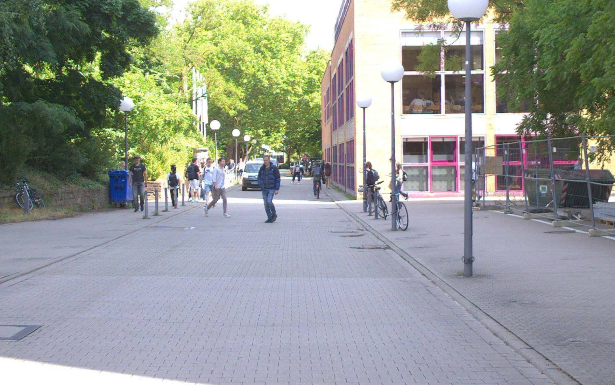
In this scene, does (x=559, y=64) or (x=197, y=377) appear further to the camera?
(x=559, y=64)

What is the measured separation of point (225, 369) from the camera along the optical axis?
908 centimetres

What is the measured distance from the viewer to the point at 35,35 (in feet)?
106

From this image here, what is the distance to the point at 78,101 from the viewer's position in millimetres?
40557

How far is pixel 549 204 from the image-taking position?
33426 mm

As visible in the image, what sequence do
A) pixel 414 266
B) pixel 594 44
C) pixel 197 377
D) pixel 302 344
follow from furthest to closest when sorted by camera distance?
pixel 594 44
pixel 414 266
pixel 302 344
pixel 197 377

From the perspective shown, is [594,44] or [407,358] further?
[594,44]

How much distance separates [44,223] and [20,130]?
8800mm

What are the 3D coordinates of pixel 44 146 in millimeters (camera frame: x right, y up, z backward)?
(-8089, 1410, -36905)

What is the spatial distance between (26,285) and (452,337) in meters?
6.28

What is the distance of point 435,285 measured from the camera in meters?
15.4

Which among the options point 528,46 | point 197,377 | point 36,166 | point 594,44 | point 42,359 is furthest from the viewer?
point 36,166

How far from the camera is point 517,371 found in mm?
8928

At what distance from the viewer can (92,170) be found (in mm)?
42046

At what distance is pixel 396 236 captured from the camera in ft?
83.3

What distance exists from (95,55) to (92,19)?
179 inches

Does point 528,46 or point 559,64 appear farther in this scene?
point 528,46

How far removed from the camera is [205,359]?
9.41 meters

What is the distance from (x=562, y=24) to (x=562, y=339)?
16477 mm

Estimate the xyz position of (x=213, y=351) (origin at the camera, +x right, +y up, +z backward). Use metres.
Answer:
(-0.78, -1.30, -9.91)

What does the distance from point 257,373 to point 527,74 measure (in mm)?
23090

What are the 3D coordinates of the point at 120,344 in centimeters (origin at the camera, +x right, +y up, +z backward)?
(-157, -127, -1009)

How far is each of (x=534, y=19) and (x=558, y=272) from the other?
14.7 metres
